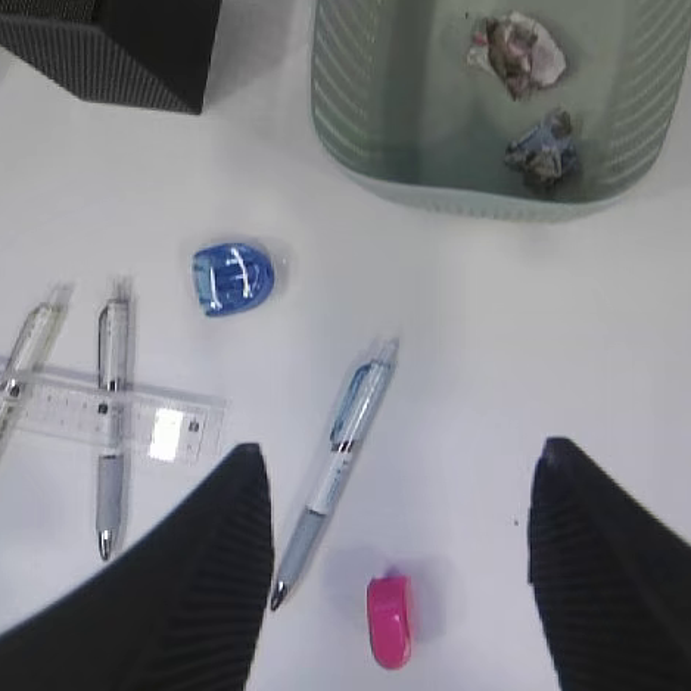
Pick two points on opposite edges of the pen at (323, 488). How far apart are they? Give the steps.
Physical span ≈ 14.7 cm
Endpoints: (272, 608), (386, 343)
Span in pixels = √((386 − 272)² + (608 − 343)²) = 288 px
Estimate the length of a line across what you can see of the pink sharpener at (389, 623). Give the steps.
Physical span ≈ 1.9 cm
Endpoints: (369, 623), (410, 623)
Span in pixels = 410 − 369 = 41 px
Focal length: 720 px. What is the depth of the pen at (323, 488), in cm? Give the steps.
Distance = focal length × physical span / span in pixels = 720 × 14.7 / 288 = 36.8 cm
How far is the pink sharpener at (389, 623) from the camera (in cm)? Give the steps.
Distance = focal length × physical span / span in pixels = 720 × 1.9 / 41 = 33.4 cm
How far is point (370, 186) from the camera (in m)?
0.304
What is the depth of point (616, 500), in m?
0.095
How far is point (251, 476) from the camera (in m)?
0.104
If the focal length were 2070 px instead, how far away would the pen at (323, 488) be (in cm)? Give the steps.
Distance = focal length × physical span / span in pixels = 2070 × 14.7 / 288 = 105.7 cm
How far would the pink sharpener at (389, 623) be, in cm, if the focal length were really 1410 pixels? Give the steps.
Distance = focal length × physical span / span in pixels = 1410 × 1.9 / 41 = 65.3 cm
